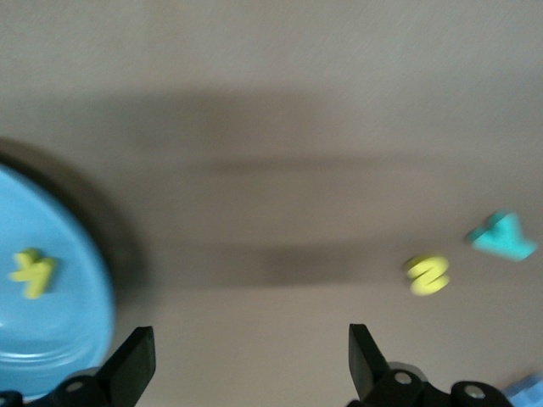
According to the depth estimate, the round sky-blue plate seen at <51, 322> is 241mm from the camera.
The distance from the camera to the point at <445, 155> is 186mm.
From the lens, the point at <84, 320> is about 235mm away.
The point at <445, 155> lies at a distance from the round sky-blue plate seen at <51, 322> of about 292mm.
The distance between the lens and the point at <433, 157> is 186mm.
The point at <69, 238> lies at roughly 212mm from the camera.
